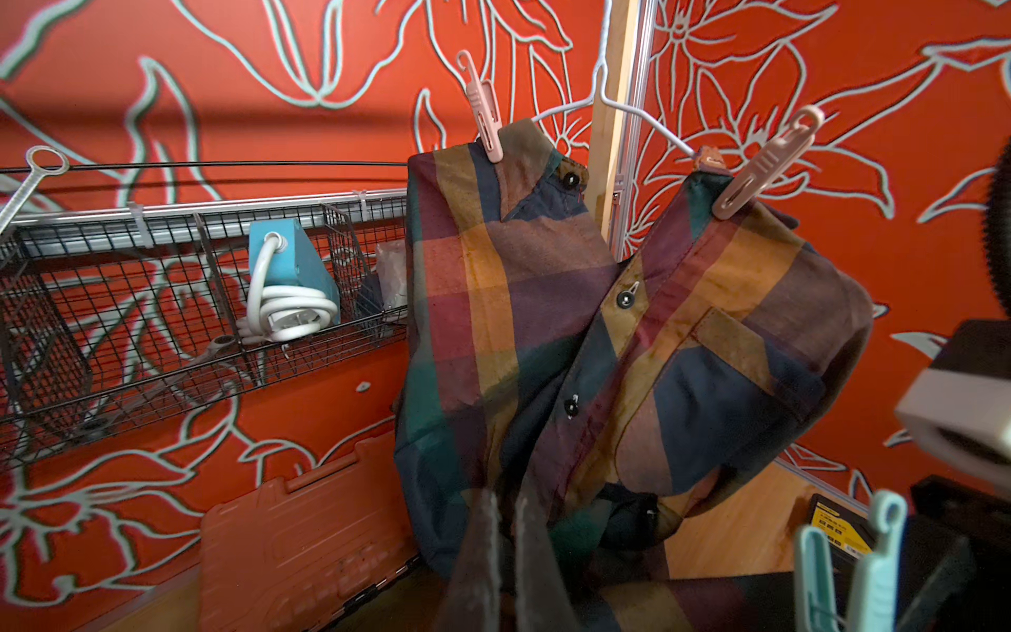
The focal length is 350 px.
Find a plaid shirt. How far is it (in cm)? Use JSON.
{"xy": [598, 383], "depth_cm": 26.4}
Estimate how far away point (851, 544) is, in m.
0.451
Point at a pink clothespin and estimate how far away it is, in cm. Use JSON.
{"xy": [781, 152], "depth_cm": 18.4}
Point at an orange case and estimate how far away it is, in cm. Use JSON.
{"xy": [310, 543], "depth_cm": 40.6}
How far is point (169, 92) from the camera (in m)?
0.319
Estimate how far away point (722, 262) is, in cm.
22.9
